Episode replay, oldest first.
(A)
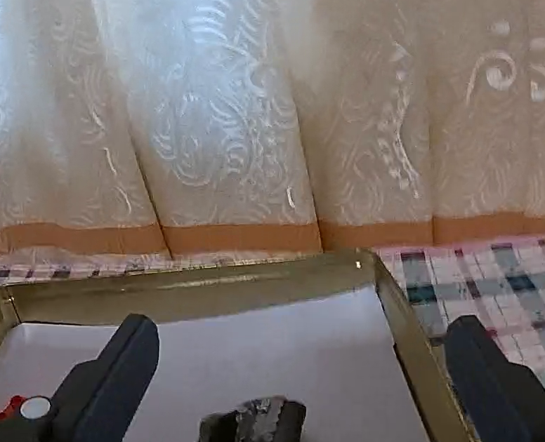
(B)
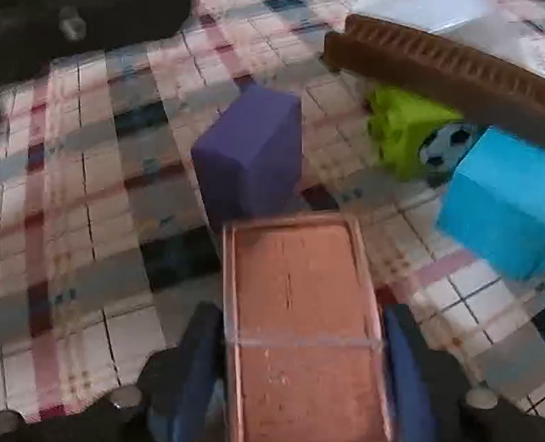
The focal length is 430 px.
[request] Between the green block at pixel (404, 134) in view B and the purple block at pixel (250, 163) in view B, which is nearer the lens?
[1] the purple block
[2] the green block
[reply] 1
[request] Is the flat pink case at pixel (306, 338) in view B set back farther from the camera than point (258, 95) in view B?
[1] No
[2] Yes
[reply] 1
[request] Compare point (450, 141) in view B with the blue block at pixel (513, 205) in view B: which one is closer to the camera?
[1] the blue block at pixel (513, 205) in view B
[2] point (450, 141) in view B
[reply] 1
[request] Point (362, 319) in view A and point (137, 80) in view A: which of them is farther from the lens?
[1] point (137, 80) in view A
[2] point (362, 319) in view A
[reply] 1
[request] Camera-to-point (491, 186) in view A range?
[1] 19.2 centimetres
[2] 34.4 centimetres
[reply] 2
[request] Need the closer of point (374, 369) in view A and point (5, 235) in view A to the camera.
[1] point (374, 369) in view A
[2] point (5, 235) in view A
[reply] 1
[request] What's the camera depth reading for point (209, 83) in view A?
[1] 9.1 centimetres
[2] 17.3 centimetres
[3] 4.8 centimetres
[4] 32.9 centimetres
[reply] 4
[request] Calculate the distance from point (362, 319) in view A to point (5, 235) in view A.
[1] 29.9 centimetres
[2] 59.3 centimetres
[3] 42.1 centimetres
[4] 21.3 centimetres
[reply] 3
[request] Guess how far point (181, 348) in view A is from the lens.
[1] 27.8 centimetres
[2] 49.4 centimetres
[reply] 1
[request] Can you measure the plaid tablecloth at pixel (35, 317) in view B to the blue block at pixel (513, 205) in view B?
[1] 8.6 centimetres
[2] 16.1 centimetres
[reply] 2
